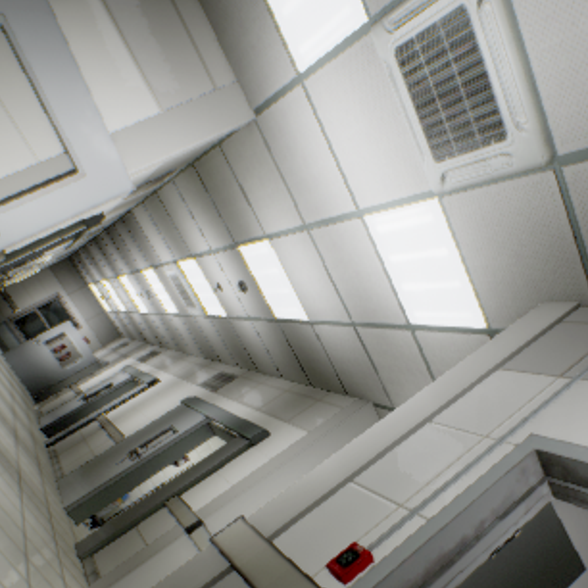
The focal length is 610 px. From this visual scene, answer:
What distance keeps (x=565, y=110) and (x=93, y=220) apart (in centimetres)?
641

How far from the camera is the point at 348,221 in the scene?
513cm

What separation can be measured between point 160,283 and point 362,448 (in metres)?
9.91

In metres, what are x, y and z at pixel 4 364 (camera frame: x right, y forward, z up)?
(-7.56, 17.65, -2.06)

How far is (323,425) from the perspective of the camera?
6596 mm

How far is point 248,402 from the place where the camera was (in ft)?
28.6

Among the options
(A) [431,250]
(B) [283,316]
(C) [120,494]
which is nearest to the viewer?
(A) [431,250]

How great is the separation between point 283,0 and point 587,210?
2539 millimetres

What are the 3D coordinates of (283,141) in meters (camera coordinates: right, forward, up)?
(-0.04, 5.43, 1.19)

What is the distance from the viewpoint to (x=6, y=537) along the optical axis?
14.0 ft

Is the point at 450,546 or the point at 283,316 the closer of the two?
the point at 450,546

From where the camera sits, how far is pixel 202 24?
18.2 ft

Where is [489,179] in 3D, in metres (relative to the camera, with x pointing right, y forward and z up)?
(1.10, 3.49, 0.62)

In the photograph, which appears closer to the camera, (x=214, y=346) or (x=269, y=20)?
(x=269, y=20)

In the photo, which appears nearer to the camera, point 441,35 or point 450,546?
point 450,546

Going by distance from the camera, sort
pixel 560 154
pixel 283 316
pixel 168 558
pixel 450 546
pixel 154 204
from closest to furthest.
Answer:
pixel 450 546, pixel 560 154, pixel 168 558, pixel 283 316, pixel 154 204

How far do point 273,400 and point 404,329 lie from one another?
350cm

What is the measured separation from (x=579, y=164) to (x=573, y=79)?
14.8 inches

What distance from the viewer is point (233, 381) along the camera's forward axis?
1017 cm

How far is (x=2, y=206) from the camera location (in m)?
4.61

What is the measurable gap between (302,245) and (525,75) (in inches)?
130

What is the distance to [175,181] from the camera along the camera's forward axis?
27.5ft

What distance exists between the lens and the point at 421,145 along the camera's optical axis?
151 inches
